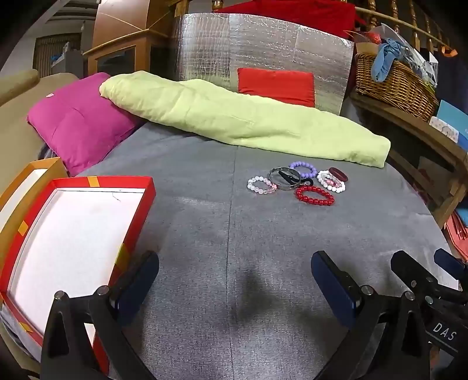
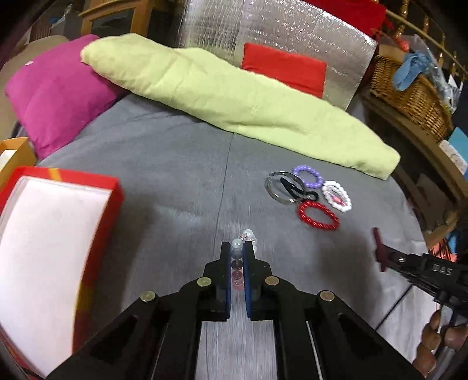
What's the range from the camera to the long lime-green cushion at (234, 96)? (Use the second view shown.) Around 29.8 cm.
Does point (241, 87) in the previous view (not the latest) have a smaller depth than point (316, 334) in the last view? No.
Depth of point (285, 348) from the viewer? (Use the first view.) Around 11.6 cm.
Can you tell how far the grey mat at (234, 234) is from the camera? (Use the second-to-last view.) Around 22.1 cm.
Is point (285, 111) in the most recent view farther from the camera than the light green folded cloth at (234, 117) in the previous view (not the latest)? No.
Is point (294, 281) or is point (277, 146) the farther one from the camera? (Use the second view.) Point (277, 146).
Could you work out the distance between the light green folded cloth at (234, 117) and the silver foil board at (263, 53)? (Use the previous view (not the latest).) Around 68.6 cm.
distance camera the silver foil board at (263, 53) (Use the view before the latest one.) Around 70.3 cm.
